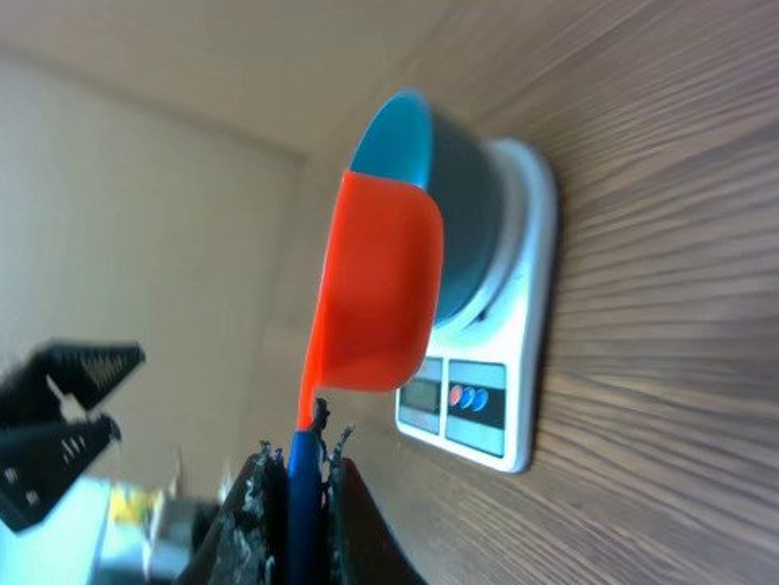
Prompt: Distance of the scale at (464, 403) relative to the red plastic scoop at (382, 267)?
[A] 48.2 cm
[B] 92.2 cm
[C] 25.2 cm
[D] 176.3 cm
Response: C

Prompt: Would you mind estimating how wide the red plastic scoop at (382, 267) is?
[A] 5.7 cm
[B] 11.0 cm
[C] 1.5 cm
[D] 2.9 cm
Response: D

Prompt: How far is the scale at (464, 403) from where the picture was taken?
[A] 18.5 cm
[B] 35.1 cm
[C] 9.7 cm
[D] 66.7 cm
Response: B

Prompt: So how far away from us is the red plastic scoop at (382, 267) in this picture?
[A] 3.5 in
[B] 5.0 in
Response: B

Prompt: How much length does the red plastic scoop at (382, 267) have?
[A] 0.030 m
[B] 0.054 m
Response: B

